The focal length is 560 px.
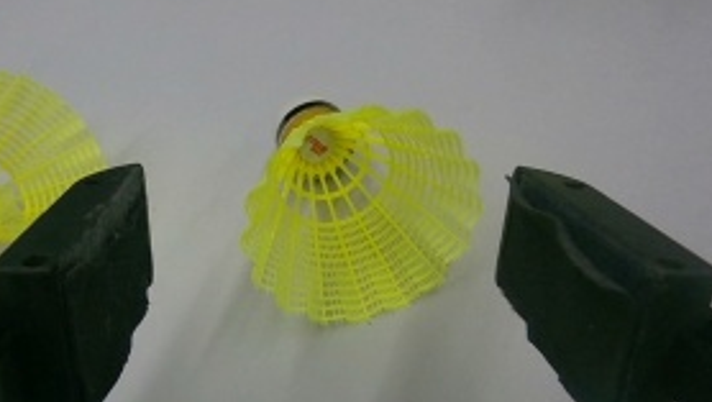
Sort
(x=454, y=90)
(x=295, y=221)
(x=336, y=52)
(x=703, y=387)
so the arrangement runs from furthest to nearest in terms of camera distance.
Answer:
(x=336, y=52), (x=454, y=90), (x=295, y=221), (x=703, y=387)

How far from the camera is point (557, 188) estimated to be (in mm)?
101

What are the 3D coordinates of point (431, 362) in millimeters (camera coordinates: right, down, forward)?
(20, 44, 154)

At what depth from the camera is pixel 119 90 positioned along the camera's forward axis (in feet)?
0.859

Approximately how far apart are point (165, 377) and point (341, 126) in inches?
3.80

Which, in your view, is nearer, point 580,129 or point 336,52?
point 580,129

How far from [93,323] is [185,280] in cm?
11.1

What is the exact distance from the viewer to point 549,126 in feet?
0.682

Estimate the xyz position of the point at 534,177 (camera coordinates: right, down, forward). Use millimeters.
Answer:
(32, -4, 106)

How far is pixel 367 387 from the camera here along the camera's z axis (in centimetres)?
15.1

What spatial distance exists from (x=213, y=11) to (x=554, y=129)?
0.190m

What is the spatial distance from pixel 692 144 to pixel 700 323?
13.6cm

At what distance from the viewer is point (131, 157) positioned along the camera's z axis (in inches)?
8.97

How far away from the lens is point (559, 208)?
0.315ft

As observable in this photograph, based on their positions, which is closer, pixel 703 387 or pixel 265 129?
pixel 703 387

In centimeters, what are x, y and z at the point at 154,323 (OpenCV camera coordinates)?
(-6.5, 4.0, 17.2)

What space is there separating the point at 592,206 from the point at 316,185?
11.0 cm

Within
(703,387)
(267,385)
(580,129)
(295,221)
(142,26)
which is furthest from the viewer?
(142,26)

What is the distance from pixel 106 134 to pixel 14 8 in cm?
17.7

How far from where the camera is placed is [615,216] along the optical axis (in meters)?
0.092

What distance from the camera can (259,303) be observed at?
173 mm

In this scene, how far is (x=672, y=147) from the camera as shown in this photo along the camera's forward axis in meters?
0.194

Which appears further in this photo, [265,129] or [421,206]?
[265,129]
